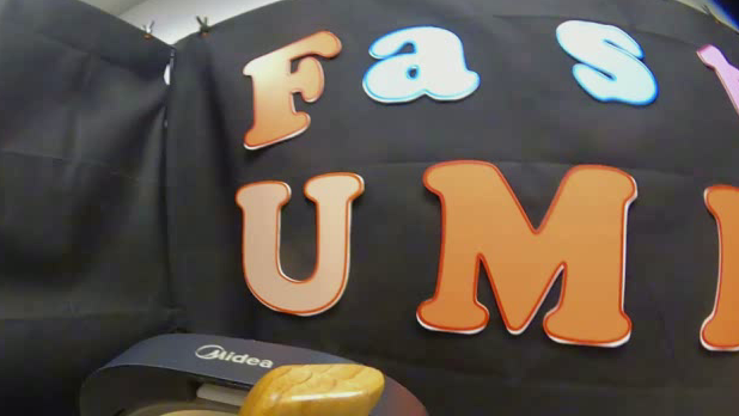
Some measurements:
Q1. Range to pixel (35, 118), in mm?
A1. About 611 mm from the camera.

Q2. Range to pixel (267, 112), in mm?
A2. About 833 mm from the camera.

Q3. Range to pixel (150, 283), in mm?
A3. About 825 mm from the camera.

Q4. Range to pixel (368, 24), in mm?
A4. About 791 mm from the camera.

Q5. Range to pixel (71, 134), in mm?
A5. About 709 mm from the camera.

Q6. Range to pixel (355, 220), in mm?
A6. About 704 mm from the camera.

